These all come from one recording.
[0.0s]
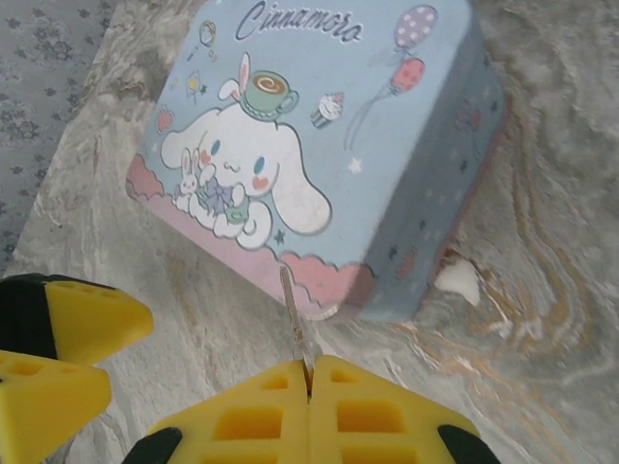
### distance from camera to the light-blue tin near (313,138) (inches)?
6.6 inches

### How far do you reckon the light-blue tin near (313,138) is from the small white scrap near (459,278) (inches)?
3.8 inches

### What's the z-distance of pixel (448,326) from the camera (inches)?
7.6 inches

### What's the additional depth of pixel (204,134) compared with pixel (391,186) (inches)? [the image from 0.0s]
2.8 inches

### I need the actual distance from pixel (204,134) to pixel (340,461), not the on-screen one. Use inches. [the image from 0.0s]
7.3 inches

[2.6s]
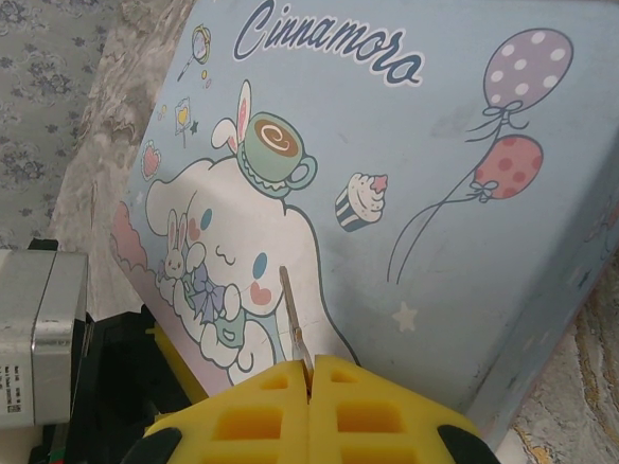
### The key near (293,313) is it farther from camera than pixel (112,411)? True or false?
False

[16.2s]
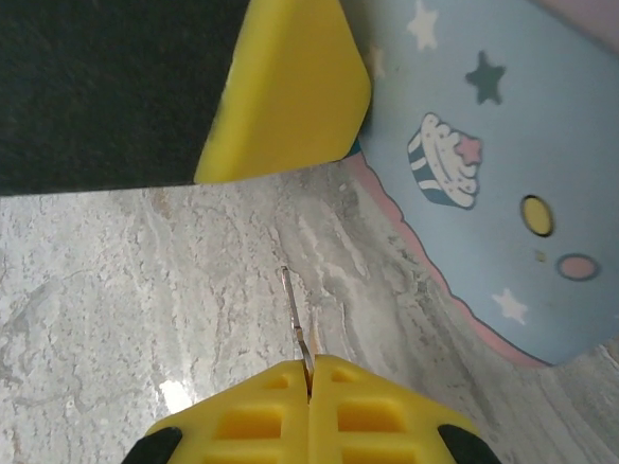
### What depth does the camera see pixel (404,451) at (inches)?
2.3 inches

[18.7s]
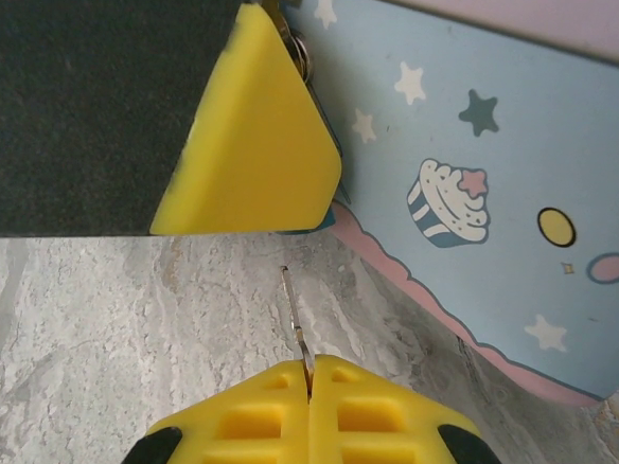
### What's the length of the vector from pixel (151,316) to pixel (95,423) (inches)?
1.7 inches

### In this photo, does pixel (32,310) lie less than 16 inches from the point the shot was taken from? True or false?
True

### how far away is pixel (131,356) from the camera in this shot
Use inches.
6.6 inches

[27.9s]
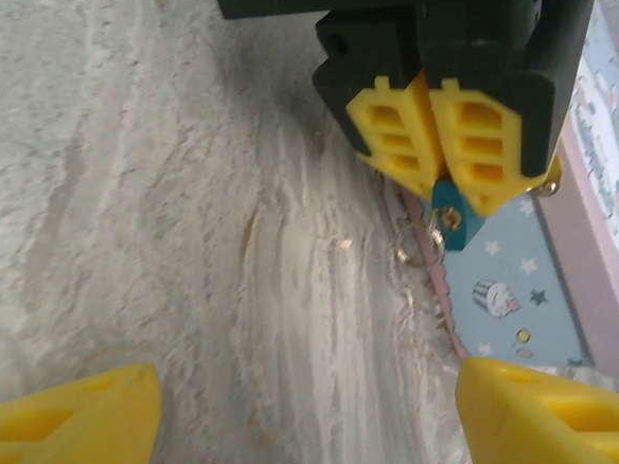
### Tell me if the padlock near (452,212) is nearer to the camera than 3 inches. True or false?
False

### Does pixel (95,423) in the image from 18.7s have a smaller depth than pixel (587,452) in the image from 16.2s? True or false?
False

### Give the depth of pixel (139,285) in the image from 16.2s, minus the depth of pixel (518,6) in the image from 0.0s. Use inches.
-1.8 inches

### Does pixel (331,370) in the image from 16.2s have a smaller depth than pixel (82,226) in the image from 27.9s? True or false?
True

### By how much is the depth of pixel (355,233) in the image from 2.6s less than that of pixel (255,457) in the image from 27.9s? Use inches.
0.9 inches

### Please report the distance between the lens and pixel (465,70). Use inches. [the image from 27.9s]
3.3 inches

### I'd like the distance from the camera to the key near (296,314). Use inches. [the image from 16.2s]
5.4 inches

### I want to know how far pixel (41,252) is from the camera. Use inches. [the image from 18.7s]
8.6 inches

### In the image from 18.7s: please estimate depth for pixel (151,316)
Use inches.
6.9 inches

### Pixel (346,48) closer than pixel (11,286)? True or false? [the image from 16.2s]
True

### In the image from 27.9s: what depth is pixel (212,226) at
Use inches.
5.2 inches

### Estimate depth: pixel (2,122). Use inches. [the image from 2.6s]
19.3 inches

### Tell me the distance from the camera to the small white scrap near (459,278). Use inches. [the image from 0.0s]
7.7 inches

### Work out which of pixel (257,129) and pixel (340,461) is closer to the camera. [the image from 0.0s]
Pixel (340,461)

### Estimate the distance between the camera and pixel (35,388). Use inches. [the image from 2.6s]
4.5 inches

